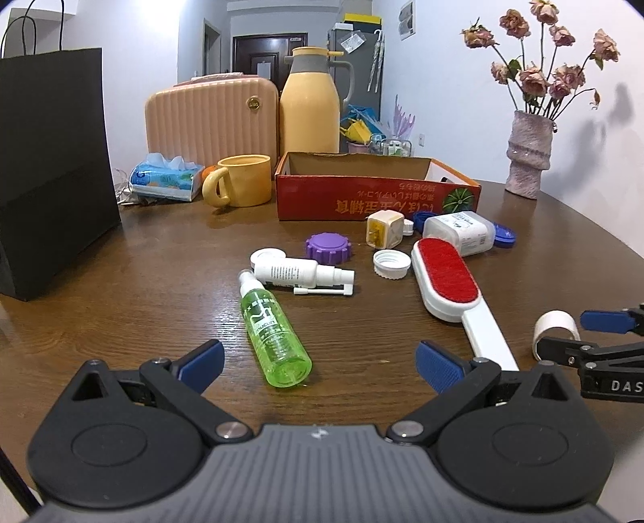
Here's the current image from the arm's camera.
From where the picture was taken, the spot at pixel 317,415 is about 0.177 meters away.
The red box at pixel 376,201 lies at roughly 0.433 meters from the camera.
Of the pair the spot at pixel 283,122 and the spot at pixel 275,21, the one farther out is the spot at pixel 275,21.
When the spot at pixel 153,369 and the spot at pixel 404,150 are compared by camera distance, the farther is the spot at pixel 404,150.
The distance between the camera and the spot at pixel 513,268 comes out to 0.345 meters.
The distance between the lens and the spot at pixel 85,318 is 0.238 meters.
